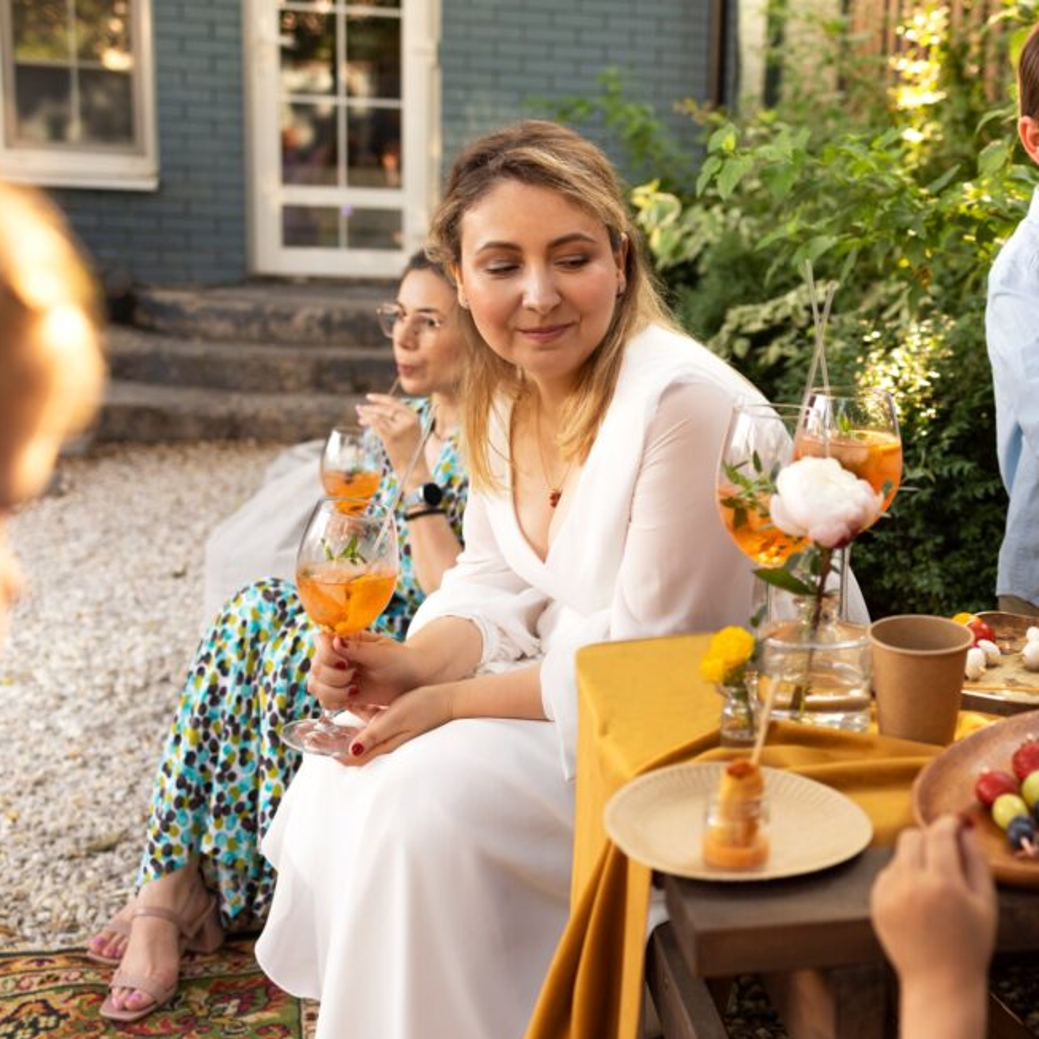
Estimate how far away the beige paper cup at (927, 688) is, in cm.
168.0
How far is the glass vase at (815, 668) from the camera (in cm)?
173.1
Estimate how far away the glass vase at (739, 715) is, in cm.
165.4
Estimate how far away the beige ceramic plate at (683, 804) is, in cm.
146.6
